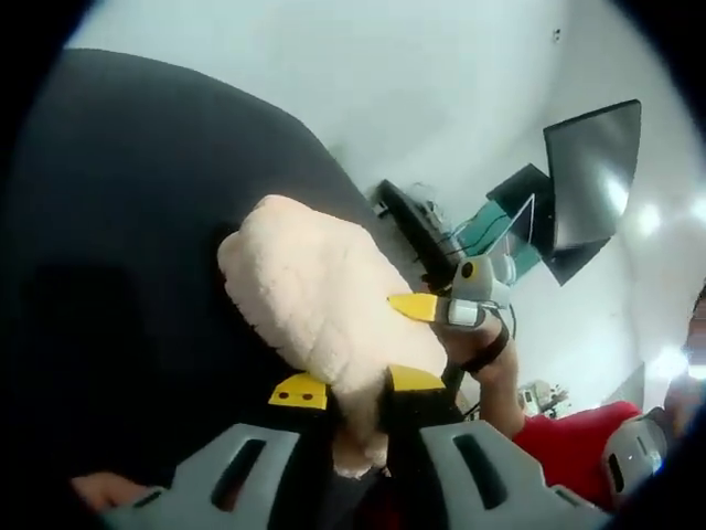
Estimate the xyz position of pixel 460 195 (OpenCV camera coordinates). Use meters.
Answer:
(0.873, -0.601, 1.798)

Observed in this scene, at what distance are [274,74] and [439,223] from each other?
1.375 metres

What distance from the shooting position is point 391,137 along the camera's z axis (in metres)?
0.891

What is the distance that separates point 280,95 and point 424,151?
2.711ft

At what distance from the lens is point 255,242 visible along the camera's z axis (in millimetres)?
115

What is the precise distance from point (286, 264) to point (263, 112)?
0.469 metres

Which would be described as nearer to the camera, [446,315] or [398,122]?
[446,315]

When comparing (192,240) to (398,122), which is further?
(398,122)

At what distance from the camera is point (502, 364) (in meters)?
0.282

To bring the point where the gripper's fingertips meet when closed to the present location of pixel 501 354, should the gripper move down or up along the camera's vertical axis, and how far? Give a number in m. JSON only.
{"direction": "down", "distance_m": 0.079}

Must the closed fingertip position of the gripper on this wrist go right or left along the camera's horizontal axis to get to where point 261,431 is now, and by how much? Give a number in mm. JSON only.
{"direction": "left", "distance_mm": 28}

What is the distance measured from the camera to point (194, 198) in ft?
0.462

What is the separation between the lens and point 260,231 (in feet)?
0.386

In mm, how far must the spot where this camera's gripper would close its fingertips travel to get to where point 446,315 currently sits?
141

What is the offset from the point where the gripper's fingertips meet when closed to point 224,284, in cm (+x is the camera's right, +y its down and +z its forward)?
(-7.9, -4.0, 0.2)

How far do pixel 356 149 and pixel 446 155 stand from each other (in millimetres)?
640

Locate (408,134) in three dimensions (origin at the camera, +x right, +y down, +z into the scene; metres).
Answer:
(0.227, -0.594, 0.914)

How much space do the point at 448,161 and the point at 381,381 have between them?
1.484 meters

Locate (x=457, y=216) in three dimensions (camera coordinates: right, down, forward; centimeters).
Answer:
(93.8, -46.9, 204.3)

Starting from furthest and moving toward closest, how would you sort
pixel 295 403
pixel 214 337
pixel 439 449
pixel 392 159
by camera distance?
1. pixel 392 159
2. pixel 214 337
3. pixel 295 403
4. pixel 439 449

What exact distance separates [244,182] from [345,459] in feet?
0.800

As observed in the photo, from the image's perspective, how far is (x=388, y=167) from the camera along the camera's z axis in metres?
1.094

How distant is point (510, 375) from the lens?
0.283 meters

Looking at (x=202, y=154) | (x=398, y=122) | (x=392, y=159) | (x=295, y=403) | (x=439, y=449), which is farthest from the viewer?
(x=392, y=159)

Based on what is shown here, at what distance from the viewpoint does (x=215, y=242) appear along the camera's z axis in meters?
0.139

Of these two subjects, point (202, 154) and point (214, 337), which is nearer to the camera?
point (214, 337)

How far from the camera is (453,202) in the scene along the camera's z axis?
183.7 centimetres
